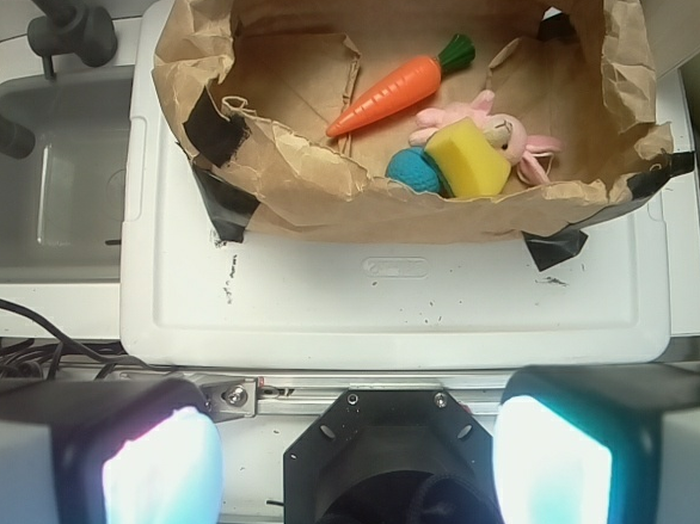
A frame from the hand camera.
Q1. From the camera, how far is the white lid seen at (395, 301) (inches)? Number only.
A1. 11

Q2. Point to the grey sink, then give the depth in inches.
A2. (49, 176), 12 in

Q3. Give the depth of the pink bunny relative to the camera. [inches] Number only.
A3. 10

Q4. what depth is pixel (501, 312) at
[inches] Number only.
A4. 11

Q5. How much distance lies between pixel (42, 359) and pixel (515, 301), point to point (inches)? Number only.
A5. 14

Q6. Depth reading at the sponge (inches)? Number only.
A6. 10

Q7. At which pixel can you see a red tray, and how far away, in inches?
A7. Not in this picture.

